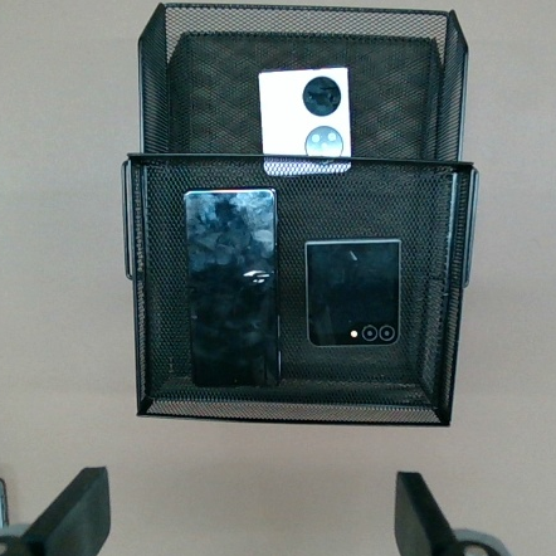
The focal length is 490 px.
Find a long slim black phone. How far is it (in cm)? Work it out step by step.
Pixel: (230, 225)
Endpoints: (229, 190), (235, 385)
Size in pixels = √((235 - 229)² + (385 - 190)²) = 195 px
True size ≈ 16.3 cm
Distance from the camera = focal length · true size / size in pixels = 490 · 16.3 / 195 = 41.0 cm
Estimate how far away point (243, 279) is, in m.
0.402
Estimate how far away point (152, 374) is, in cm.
40.1
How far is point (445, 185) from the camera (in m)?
0.391
